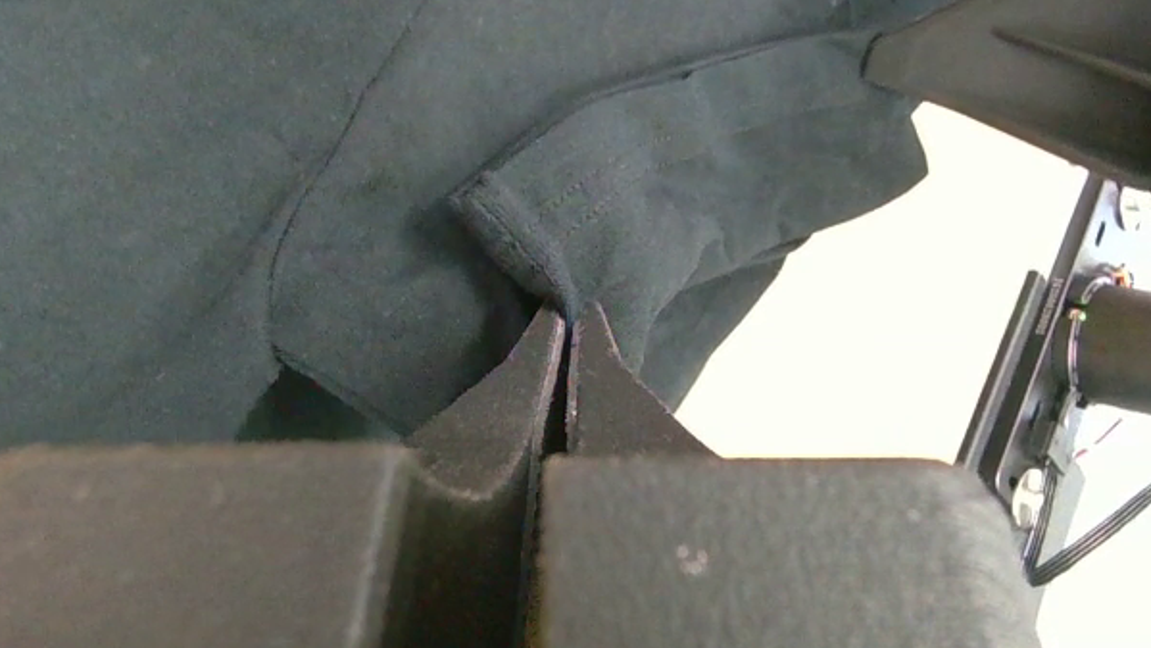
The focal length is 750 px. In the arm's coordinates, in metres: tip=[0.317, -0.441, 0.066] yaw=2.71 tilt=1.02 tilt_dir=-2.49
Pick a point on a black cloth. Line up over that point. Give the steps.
Black cloth: at (381, 49)
Going straight down, the gripper lands at: (517, 304)
Error right in the picture ~ -0.027 m
Error up in the picture ~ 0.054 m
Picture right, in the arm's axes = (cos(yaw), sin(yaw)) = (cos(2.71), sin(2.71)) = (-0.908, 0.418)
Picture up, in the arm's axes = (-sin(yaw), cos(yaw)) = (-0.418, -0.908)
Move = error right * picture right + error up * picture up = -0.027 * (-0.908, 0.418) + 0.054 * (-0.418, -0.908) = (0.002, -0.060) m
Goal = tip + move = (0.317, -0.441) + (0.002, -0.060) = (0.319, -0.501) m
Distance to move = sqrt(0.002**2 + (-0.060)**2) = 0.060 m
Lined up to begin with (within 0.02 m)? 0.060 >= 0.02, so no
